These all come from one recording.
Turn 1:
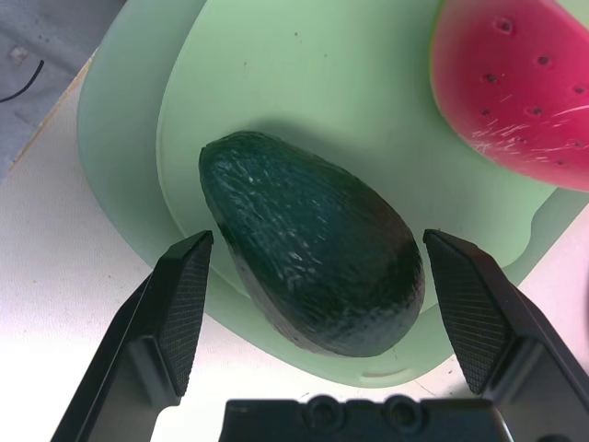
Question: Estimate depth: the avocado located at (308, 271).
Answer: Approx. 10.3 centimetres

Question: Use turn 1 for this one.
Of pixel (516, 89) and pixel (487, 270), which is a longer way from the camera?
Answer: Pixel (516, 89)

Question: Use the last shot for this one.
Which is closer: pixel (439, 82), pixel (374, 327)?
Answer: Pixel (374, 327)

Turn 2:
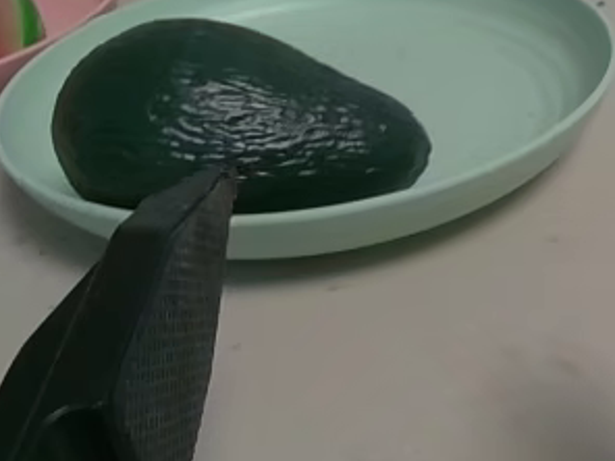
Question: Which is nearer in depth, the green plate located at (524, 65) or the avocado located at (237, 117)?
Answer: The avocado

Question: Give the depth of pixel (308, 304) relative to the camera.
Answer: Approx. 21.1 centimetres

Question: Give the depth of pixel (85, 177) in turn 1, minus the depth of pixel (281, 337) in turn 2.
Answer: -5.6 centimetres

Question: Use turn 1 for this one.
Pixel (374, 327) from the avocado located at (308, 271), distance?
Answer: Approx. 2.5 centimetres

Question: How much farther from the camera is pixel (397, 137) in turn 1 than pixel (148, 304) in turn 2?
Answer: 6.2 centimetres

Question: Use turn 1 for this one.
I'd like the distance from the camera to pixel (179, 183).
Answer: Approx. 15.1 centimetres

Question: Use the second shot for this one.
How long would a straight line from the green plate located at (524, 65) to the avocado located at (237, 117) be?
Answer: Approx. 12.6 centimetres

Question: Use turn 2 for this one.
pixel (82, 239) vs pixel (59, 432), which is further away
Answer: Pixel (82, 239)

